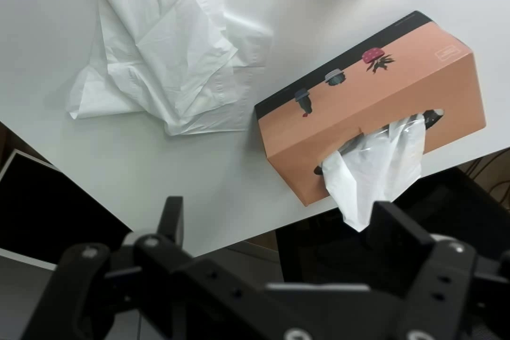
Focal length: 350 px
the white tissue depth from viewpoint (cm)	41.7
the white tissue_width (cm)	13.1
